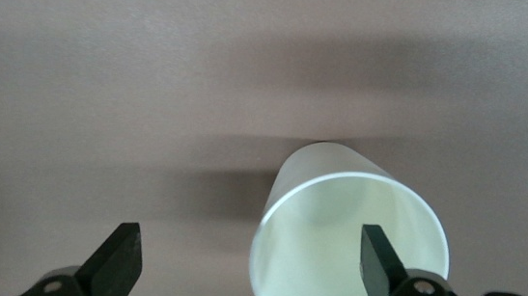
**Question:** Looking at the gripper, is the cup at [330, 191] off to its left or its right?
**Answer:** Right

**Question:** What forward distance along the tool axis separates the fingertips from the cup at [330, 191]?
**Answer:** 5.8 centimeters

